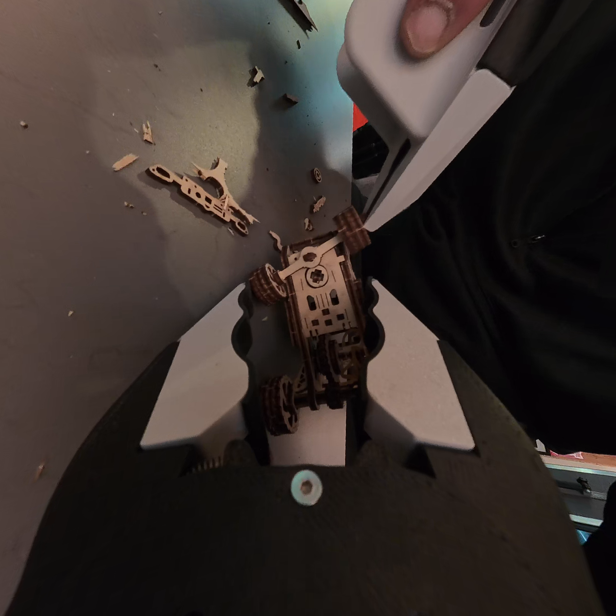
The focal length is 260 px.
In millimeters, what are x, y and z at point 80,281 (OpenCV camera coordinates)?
(-79, -9, 90)

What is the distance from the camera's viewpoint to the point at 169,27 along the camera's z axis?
130 millimetres

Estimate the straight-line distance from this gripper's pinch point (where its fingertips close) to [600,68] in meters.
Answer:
0.312

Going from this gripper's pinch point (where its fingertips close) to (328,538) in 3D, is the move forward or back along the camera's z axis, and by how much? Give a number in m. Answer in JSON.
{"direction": "back", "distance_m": 0.109}

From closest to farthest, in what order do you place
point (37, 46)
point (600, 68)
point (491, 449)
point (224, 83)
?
point (491, 449) < point (37, 46) < point (224, 83) < point (600, 68)

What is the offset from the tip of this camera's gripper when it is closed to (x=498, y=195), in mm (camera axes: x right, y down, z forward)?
(203, -104, 124)

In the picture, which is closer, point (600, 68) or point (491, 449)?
point (491, 449)

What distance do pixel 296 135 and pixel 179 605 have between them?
0.266 metres

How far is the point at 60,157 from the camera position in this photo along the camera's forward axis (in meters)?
0.089

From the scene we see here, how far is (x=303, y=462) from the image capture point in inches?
7.14

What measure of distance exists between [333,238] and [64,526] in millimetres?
132

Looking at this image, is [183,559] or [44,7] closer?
[183,559]

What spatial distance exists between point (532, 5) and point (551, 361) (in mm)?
274

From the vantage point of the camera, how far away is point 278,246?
7.07 inches

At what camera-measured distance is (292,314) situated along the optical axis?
0.149 metres

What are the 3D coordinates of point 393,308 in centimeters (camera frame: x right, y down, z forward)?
(3.5, 0.0, 10.7)

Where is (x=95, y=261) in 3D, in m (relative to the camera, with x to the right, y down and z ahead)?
(-0.077, -0.017, 0.094)

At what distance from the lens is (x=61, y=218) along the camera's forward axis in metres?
0.087

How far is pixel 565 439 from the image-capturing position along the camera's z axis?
26.1 cm

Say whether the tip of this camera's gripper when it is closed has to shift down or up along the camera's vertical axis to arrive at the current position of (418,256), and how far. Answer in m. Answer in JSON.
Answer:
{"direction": "up", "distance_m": 0.050}

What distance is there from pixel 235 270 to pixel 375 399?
0.357ft

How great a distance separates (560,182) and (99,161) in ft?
1.204

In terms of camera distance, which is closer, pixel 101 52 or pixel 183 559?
pixel 183 559

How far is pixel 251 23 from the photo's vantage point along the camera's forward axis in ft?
0.611

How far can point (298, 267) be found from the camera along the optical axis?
5.52 inches

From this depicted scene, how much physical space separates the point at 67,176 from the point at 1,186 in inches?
0.70

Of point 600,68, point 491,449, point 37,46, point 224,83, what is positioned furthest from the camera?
point 600,68
